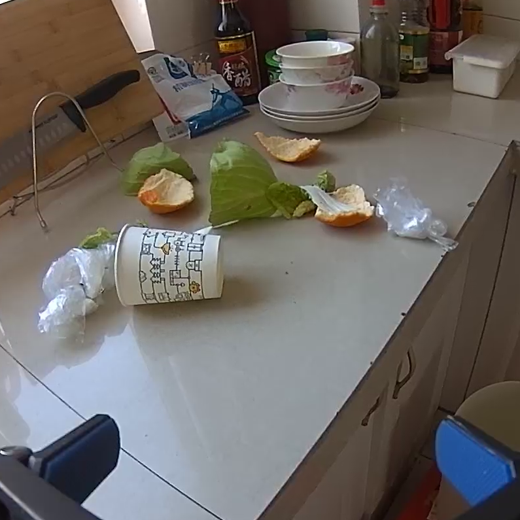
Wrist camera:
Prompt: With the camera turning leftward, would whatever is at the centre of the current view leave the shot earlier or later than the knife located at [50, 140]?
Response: earlier

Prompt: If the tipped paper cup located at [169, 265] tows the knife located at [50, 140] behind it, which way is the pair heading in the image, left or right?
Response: right

